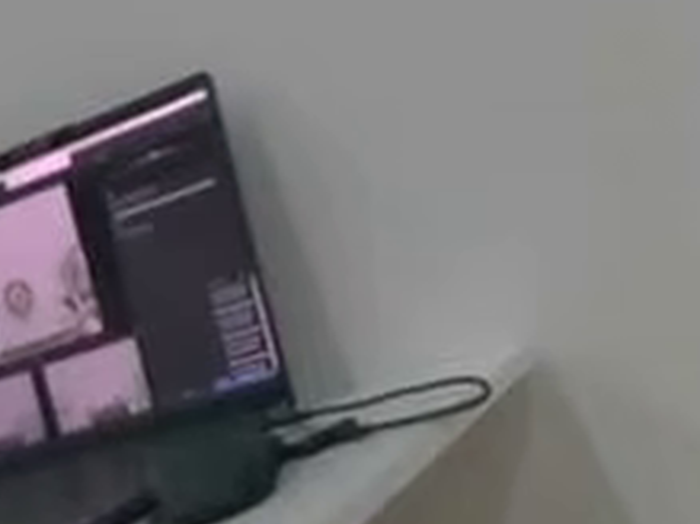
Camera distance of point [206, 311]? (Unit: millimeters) 823 millimeters.
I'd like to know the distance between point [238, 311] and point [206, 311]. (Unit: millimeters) 26 millimeters.
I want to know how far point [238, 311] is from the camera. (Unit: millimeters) 811 millimeters.
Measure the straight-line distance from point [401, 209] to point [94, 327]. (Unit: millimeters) 261 millimeters.
